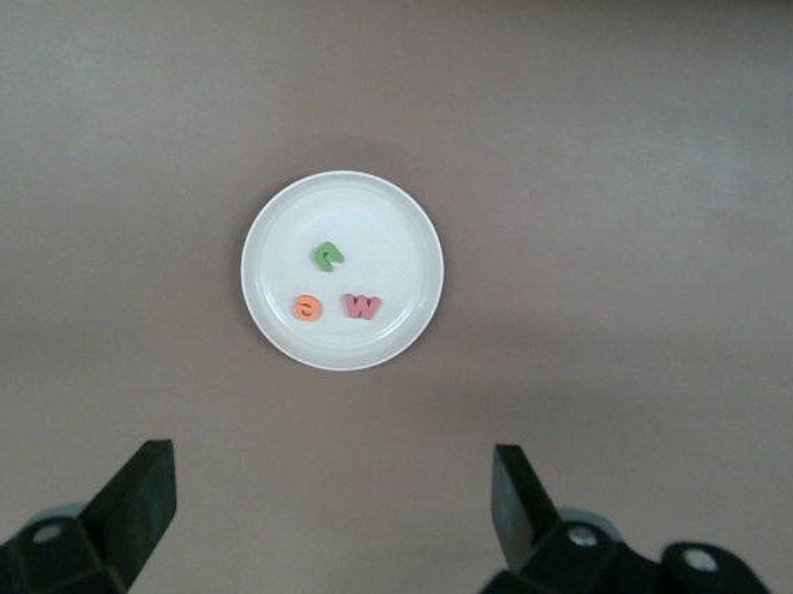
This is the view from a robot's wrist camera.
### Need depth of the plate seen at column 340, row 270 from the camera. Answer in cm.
about 55.3 cm

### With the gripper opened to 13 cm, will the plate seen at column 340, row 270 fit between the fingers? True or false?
false

